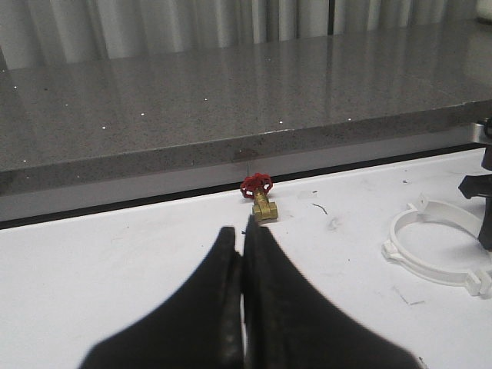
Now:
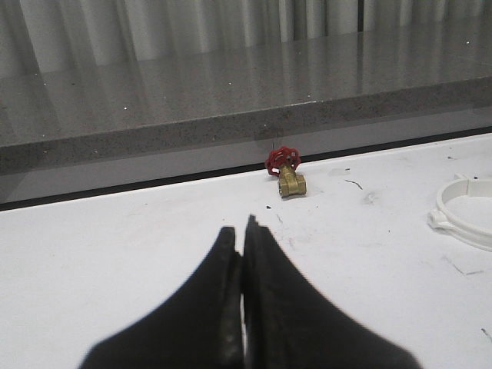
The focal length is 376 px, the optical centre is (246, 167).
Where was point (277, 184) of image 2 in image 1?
[251, 207]
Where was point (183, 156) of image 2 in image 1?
[162, 179]
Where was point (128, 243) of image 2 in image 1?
[114, 271]
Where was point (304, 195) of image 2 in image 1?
[275, 220]
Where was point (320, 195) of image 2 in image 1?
[290, 220]
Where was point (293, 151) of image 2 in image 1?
[266, 178]
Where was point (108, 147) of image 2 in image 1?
[89, 173]
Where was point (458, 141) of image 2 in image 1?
[413, 164]
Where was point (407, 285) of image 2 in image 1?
[361, 315]
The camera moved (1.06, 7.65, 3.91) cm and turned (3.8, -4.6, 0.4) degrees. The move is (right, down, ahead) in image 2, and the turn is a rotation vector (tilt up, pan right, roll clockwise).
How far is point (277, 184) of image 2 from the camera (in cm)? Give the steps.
In image 1: (251, 207)
Lens distortion: small
Without the rotation = (251, 207) rotated by (-3.8, 4.6, -0.4) degrees = (282, 233)
Parallax in y = 233 - 184 = 49 px
Pixels from centre = 233 - 167 = 66 px
Depth = (focal length * move down - pixels from centre * move ahead) / parallax = (376 * 7.65 - 66 * 3.91) / 49 = (2876.4 - 258.06) / 49 = 2618.34 / 49 = 53.4 cm
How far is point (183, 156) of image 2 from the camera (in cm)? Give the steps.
In image 1: (162, 179)
Lens distortion: small
Without the rotation = (162, 179) rotated by (-3.8, 4.6, -0.4) degrees = (193, 204)
Parallax in y = 204 - 156 = 48 px
Pixels from centre = 204 - 167 = 37 px
Depth = (focal length * move down - pixels from centre * move ahead) / parallax = (376 * 7.65 - 37 * 3.91) / 48 = (2876.4 - 144.67) / 48 = 2731.73 / 48 = 56.9 cm
